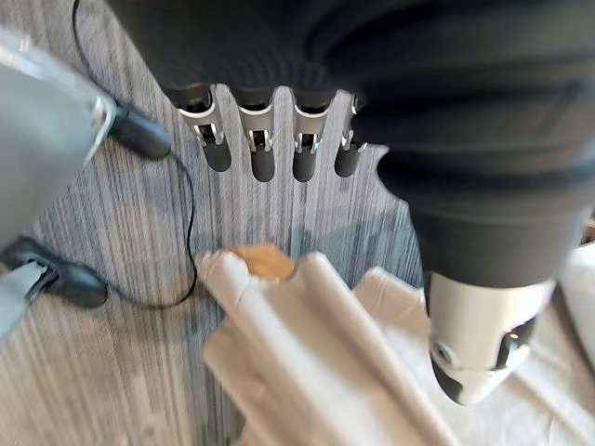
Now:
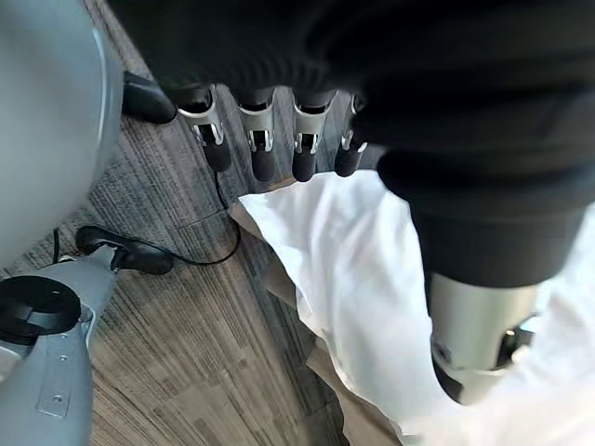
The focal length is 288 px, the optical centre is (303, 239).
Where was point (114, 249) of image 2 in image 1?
[43, 270]
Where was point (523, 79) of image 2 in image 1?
on the gripper
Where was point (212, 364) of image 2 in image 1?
[111, 426]
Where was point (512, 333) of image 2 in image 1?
on the gripper
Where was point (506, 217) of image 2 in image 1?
on the gripper
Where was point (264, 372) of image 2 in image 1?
[171, 445]
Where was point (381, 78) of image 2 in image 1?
on the gripper
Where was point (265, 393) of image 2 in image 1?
out of view
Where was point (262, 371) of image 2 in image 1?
[169, 444]
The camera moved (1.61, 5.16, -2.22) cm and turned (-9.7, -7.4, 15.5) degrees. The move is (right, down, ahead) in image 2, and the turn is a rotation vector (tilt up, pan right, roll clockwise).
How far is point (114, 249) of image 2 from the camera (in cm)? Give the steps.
Match in image 1: (43, 270)
Lens distortion: small
Without the rotation = (43, 270) rotated by (9.7, 7.4, -15.5) degrees = (117, 277)
Parallax in y = 277 - 249 = 28 px
Pixels from centre = 277 - 239 = 38 px
Depth = (focal length * move down - pixels from centre * move ahead) / parallax = (288 * 5.16 - 38 * (-2.22)) / 28 = (1486.08 - (-84.36)) / 28 = 1570.44 / 28 = 56.1 cm
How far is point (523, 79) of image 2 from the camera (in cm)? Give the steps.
Match in image 1: it moves with the camera, so can't triangulate
Depth ≈ 5.0 cm
